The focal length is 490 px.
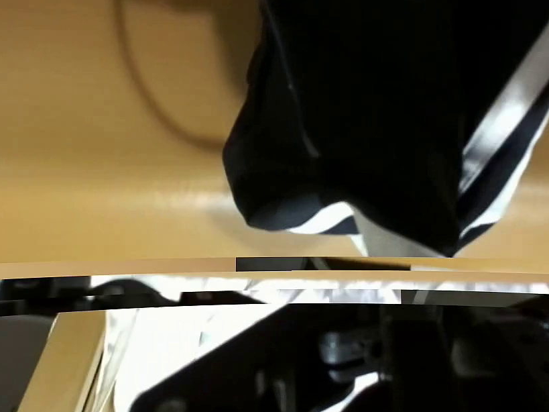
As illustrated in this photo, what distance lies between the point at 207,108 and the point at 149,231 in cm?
11.3

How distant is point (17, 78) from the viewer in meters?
0.351

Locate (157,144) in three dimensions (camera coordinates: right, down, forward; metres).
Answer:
(-0.077, -0.041, 0.338)

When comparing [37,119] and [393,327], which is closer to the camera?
[393,327]

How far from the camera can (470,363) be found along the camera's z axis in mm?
108

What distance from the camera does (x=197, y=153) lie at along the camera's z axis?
1.075 ft

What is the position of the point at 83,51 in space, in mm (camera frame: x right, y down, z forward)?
(-127, -104, 348)

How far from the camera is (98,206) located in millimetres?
360

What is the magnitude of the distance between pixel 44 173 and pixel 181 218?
92 millimetres

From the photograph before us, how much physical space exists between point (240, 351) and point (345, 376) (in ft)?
0.115

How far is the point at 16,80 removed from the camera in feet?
1.149

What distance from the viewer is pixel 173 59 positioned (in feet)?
1.112

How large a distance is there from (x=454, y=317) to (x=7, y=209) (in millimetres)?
349

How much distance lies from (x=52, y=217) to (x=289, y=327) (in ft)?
1.032

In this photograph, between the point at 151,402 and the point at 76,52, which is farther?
the point at 76,52

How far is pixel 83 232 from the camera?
0.390 m

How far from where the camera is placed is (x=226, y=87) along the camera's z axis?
332 millimetres

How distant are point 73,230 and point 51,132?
87mm

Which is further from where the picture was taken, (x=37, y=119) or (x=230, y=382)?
(x=37, y=119)

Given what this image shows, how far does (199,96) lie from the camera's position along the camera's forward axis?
0.334 meters

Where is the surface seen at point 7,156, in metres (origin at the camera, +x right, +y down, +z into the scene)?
(-0.173, -0.032, 0.342)
